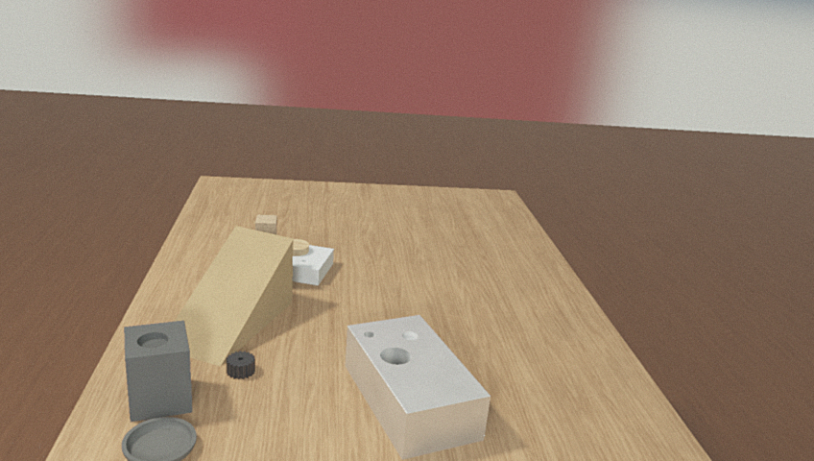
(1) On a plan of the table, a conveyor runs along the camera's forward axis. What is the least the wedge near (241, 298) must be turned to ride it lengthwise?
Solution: 18°
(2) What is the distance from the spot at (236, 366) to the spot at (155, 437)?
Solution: 12 centimeters
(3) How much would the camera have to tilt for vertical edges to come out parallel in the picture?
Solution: 22°
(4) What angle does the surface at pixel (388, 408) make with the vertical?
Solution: 0°
